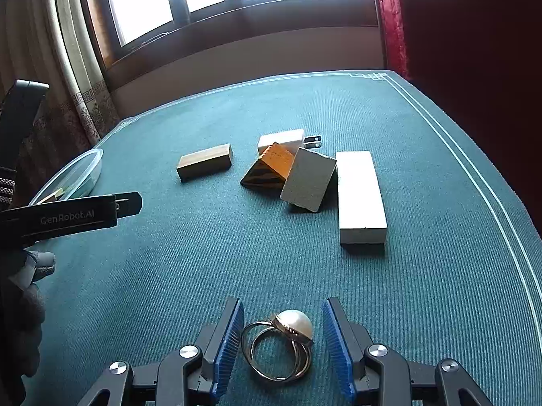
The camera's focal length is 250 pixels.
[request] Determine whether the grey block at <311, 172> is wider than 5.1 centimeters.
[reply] Nope
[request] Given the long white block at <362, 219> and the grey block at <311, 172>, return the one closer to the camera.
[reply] The long white block is nearer.
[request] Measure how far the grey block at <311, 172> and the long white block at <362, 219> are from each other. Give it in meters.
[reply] They're about 0.054 meters apart.
